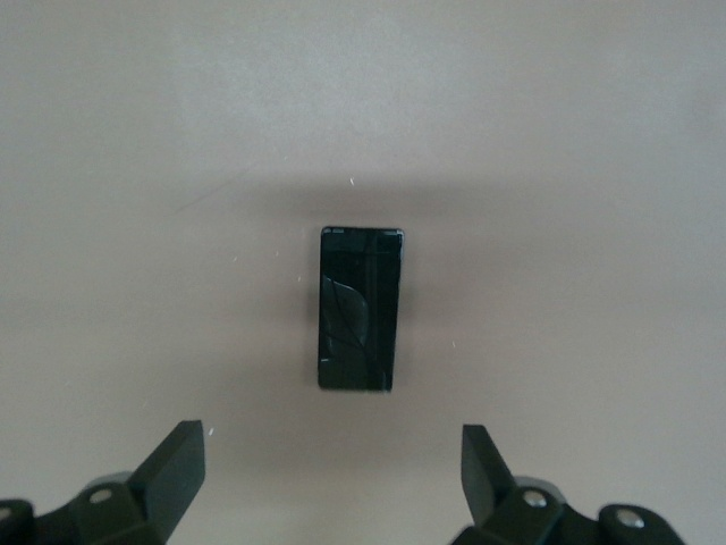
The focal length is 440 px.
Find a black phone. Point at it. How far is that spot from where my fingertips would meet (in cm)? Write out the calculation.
Where the fingertips would meet: at (336, 434), depth ~ 16.4 cm
Black phone: at (359, 258), depth ~ 38.3 cm
Forward = object depth - fingertip depth = 38.3 - 16.4 = 21.9 cm
Right of the fingertips ~ 0.5 cm
Down from the fingertips ~ -7.4 cm
Total distance = sqrt(forward**2 + right**2 + down**2) = sqrt(21.9**2 + 0.5**2 + (-7.4)**2) = 23.1 cm
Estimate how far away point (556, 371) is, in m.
0.433
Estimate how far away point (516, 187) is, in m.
0.378
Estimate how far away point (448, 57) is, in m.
0.345
